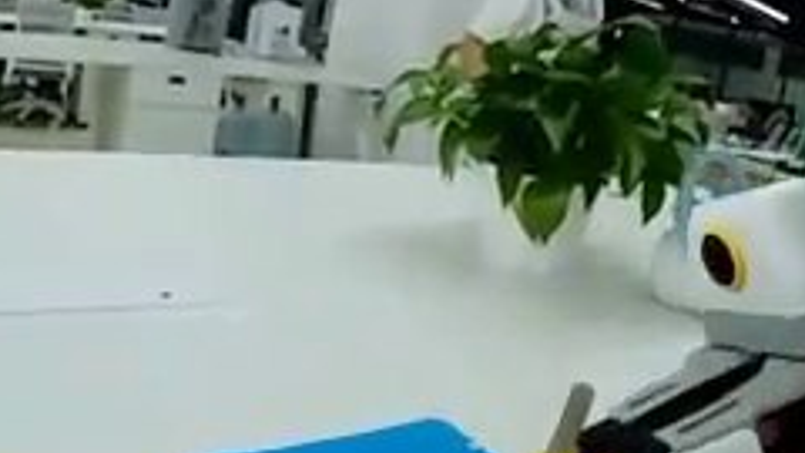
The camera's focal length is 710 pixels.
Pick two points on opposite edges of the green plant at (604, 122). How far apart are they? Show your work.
Actual span ≈ 34.5 cm
Endpoints: (441, 157), (707, 100)
Span in pixels = √((707 − 441)² + (157 − 100)²) = 272 px
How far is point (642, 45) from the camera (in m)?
0.814
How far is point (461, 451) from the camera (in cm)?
39.3
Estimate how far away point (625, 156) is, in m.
0.790
